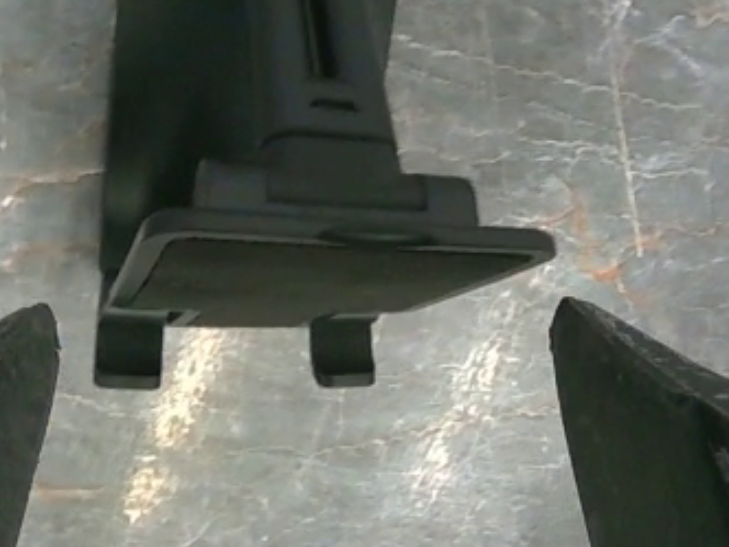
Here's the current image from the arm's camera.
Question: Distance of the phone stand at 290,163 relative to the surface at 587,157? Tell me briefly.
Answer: ~14.4 centimeters

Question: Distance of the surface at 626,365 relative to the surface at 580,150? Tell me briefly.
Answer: ~15.2 centimeters

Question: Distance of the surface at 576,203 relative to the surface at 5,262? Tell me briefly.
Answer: ~16.5 centimeters

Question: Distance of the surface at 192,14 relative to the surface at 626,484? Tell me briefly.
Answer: ~14.2 centimeters

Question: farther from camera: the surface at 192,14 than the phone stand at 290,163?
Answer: Yes.

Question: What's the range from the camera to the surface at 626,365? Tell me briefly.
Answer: 11.9 centimeters or so.

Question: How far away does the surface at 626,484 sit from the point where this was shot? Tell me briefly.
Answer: Looks like 11.9 centimeters.

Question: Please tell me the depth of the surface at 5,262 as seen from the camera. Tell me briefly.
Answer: That's 21.7 centimeters.

